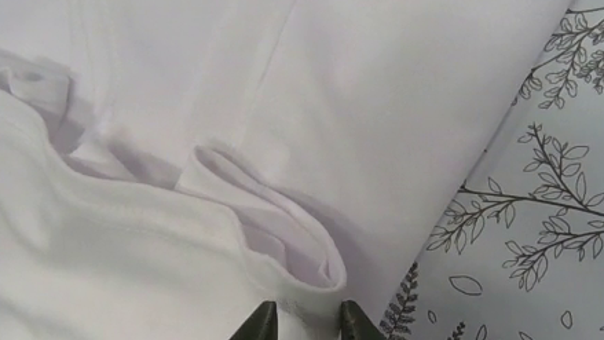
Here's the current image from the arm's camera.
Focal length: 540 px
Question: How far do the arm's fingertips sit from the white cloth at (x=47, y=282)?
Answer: 14.3 centimetres

